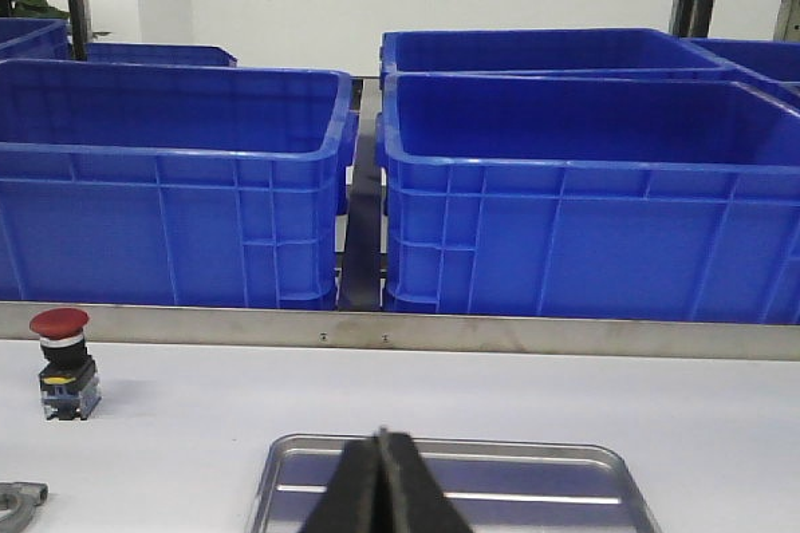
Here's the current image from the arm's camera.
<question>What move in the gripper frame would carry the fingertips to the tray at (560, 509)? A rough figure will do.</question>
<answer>The gripper should go 11 cm to the right, 18 cm down and 23 cm forward.</answer>
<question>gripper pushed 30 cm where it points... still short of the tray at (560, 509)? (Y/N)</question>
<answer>N</answer>
